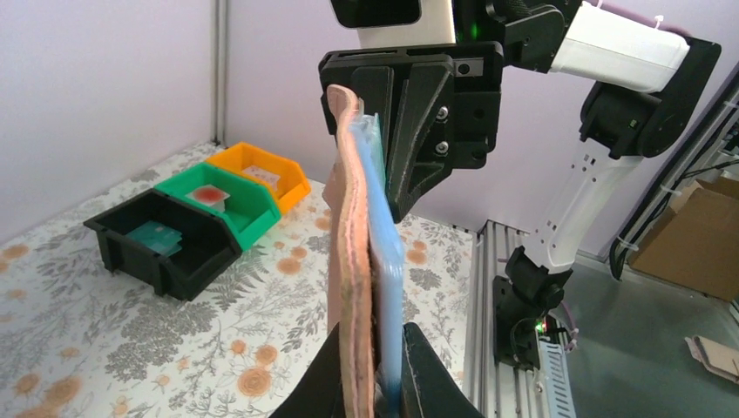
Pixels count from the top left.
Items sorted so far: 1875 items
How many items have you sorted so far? I have sorted 1875 items so far.
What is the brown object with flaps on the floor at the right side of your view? A cardboard box
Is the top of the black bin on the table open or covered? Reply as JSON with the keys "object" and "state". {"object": "black bin", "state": "open"}
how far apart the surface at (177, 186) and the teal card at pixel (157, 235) 3.9 in.
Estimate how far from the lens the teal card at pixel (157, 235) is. 23.8 in.
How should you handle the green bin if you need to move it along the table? Grip it firmly by a wall and keep it level so that what is inside doesn't slide out.
